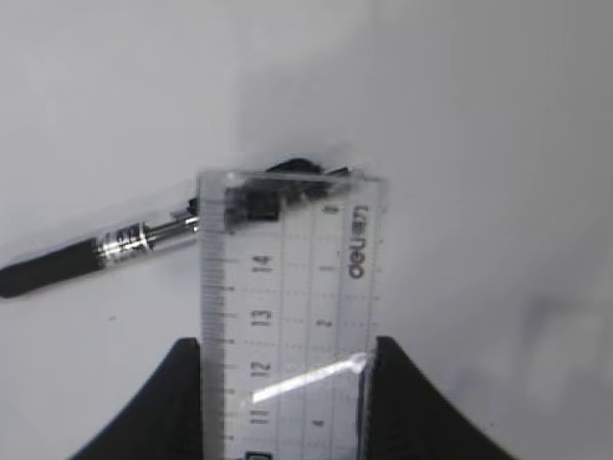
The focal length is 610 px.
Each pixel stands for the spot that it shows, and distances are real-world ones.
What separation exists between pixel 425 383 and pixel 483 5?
0.16 metres

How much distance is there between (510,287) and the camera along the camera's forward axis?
0.714 feet

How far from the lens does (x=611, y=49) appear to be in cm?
21.0

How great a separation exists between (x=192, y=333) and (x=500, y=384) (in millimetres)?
112

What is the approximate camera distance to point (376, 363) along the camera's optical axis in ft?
0.34

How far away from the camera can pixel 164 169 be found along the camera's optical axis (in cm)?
22.0

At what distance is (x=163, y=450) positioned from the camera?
0.08 meters

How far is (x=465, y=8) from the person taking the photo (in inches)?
8.32

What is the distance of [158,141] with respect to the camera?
21.9 centimetres

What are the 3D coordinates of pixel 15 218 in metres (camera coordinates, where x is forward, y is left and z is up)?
(0.224, 0.108, 0.004)

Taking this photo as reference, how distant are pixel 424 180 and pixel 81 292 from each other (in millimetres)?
132

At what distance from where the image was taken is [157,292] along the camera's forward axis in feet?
0.73

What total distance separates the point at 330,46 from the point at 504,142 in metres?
0.07

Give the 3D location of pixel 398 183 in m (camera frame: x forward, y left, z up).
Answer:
(0.217, -0.032, 0.016)

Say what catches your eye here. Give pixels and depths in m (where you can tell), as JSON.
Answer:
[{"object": "clear plastic ruler", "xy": [287, 326]}, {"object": "black pen", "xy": [75, 265], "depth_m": 0.215}]

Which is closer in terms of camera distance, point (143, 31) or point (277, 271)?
point (277, 271)
